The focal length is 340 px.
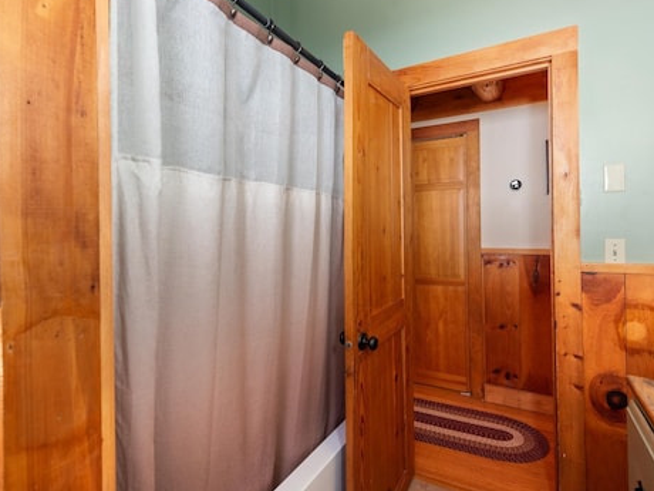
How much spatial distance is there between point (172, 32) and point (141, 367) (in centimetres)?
89

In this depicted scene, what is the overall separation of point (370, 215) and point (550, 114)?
890 mm

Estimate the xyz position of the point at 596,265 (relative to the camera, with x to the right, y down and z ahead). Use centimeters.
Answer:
(106, 8, 132)

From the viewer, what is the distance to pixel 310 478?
1136 mm

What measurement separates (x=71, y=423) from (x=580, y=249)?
1634 millimetres

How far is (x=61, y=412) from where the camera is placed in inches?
19.3

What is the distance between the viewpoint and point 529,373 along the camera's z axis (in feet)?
7.85

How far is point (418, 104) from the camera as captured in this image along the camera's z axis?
8.73 feet

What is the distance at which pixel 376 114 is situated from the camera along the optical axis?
1.34 metres

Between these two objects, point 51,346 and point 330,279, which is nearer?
point 51,346

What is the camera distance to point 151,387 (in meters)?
0.88

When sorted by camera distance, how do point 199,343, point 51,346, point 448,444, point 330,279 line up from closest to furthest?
point 51,346
point 199,343
point 330,279
point 448,444

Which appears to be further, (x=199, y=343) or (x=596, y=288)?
(x=596, y=288)

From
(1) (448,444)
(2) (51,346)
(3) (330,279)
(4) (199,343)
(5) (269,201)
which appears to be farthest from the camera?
(1) (448,444)

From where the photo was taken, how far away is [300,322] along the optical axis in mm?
1391

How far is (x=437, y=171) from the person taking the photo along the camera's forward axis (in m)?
2.70

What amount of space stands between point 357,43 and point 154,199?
862 mm

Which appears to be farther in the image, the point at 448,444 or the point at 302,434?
the point at 448,444

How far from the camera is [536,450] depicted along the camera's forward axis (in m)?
1.96

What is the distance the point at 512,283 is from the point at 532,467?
1.13m

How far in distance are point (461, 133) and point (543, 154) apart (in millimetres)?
593

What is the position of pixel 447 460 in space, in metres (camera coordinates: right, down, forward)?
(0.66, 1.18, 1.90)

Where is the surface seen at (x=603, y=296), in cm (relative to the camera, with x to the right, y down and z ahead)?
(108, 20, 131)
